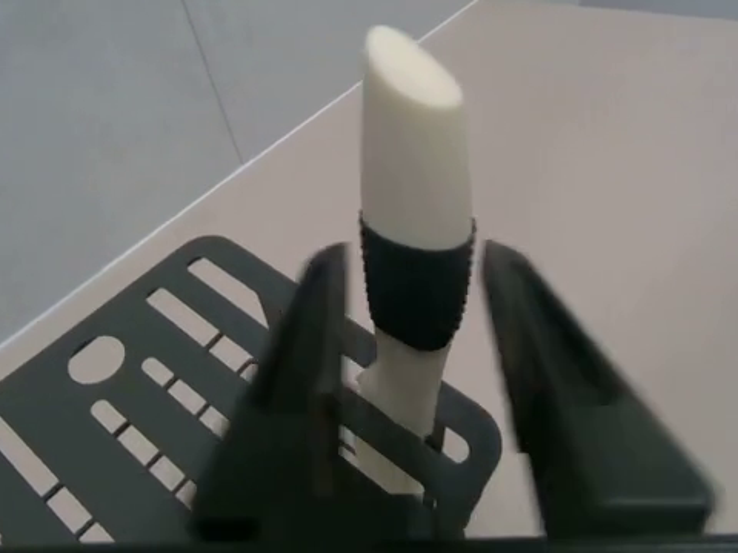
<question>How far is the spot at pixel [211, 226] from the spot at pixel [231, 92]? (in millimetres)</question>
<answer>148 mm</answer>
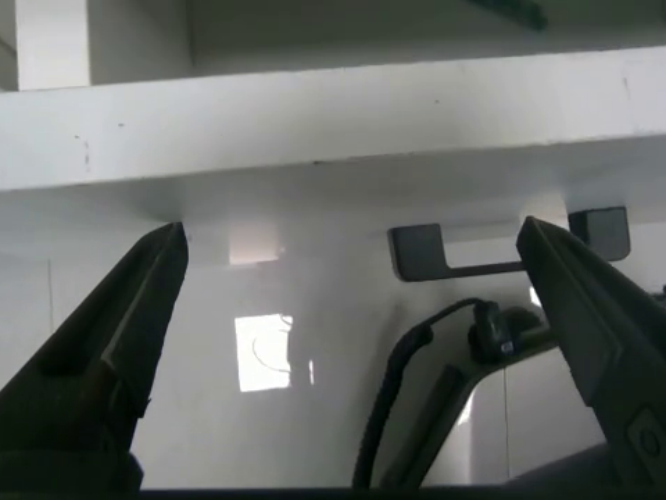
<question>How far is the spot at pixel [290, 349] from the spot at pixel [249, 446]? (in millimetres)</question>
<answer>137 mm</answer>
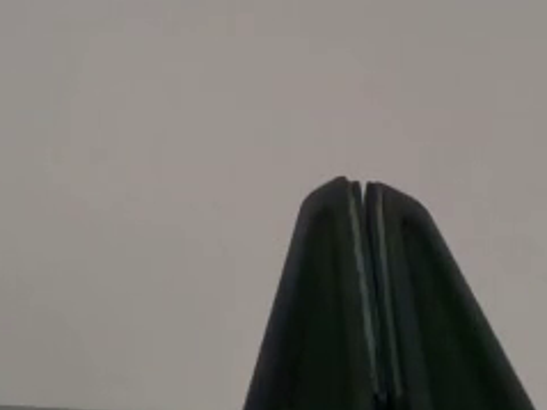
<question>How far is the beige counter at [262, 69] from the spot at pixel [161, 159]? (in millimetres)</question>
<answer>92 mm</answer>
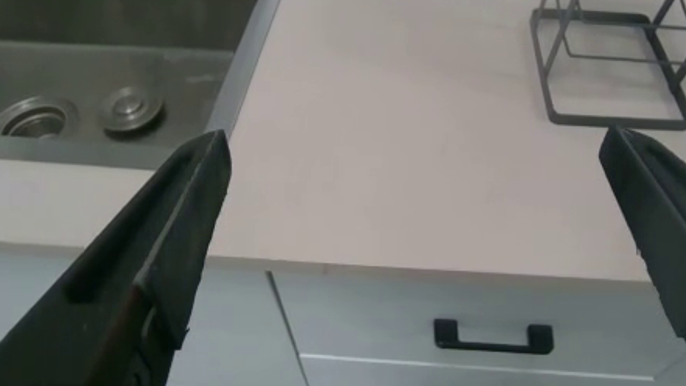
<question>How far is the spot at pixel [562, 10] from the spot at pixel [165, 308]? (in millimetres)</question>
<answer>493 mm</answer>
